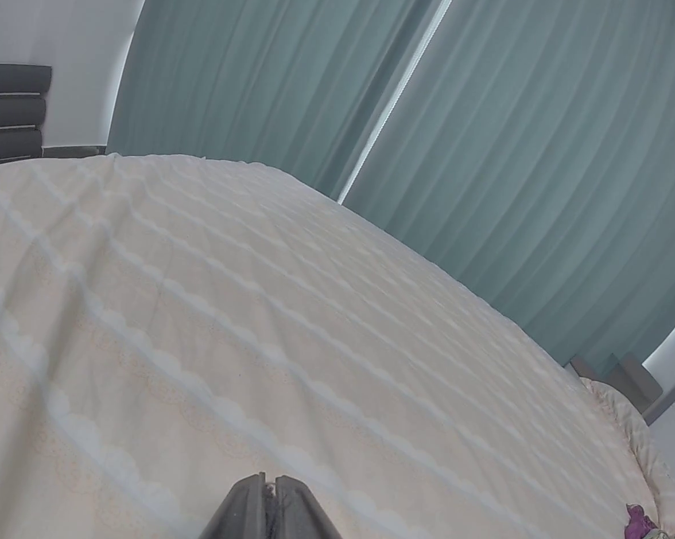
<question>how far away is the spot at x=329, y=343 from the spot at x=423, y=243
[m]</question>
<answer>1.16</answer>
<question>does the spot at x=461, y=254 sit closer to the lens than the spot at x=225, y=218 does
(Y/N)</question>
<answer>N</answer>
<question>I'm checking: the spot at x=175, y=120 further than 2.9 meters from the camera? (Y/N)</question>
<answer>N</answer>
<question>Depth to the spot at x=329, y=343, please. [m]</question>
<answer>0.31</answer>
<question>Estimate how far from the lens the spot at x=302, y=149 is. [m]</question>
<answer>1.37</answer>
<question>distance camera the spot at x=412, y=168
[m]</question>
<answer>1.31</answer>
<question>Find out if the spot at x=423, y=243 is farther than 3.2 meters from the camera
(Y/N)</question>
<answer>N</answer>
